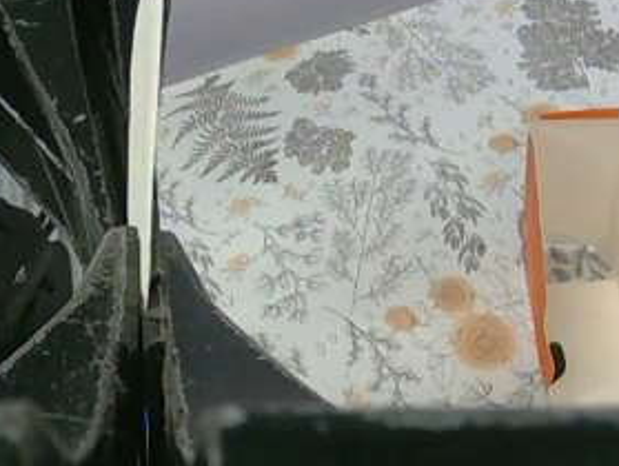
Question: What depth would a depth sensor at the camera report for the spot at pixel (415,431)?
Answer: 36mm

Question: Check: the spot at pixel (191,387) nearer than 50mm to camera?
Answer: no

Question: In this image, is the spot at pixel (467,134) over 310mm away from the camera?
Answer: yes

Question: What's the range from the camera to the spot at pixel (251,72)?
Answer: 809mm

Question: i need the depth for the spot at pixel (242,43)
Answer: 877mm

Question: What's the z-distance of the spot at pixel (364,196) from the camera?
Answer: 693mm

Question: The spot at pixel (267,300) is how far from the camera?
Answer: 650mm

